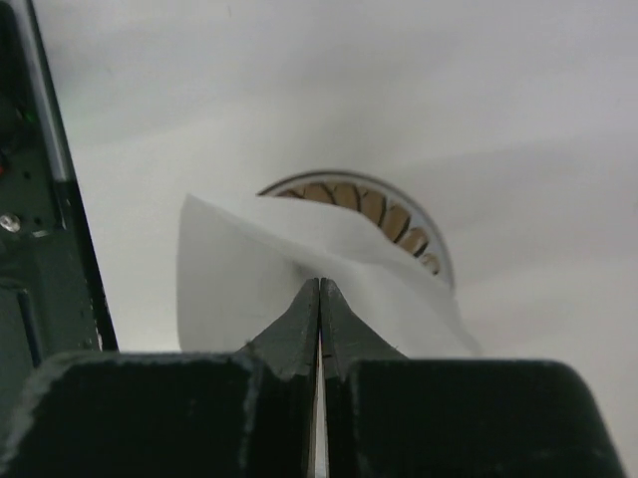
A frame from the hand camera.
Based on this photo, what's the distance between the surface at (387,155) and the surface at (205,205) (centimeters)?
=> About 17.3 cm, straight-line.
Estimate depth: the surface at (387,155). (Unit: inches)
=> I'd say 14.3 in.
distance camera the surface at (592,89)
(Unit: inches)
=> That's 14.8 in.
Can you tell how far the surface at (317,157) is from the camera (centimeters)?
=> 36.0 cm, roughly.
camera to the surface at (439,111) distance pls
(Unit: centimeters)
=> Maybe 36.5 cm.
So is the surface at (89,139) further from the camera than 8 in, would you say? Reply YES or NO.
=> YES.
